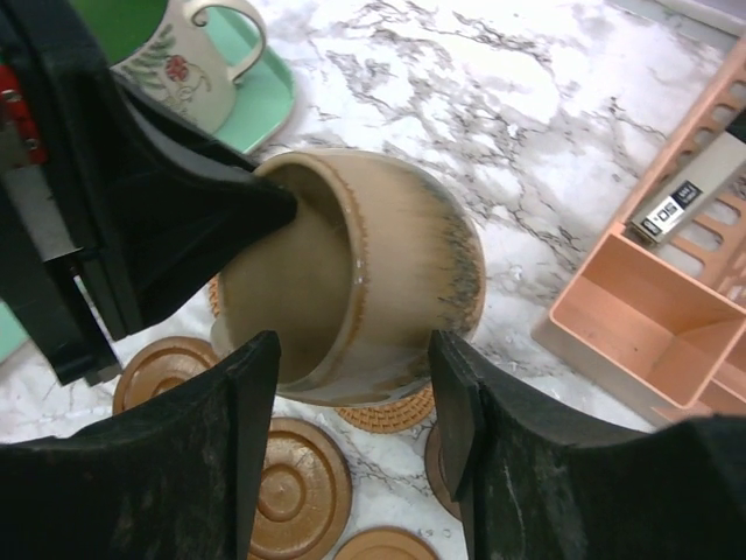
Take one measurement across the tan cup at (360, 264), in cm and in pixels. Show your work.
Actual size ≈ 9.0 cm
Edges: (313, 402), (396, 160)
Apparent size = √((396 − 313)² + (402 − 160)²) = 256 px
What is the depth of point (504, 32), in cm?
40.5
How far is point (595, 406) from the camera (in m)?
0.322
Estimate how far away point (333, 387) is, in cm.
15.1
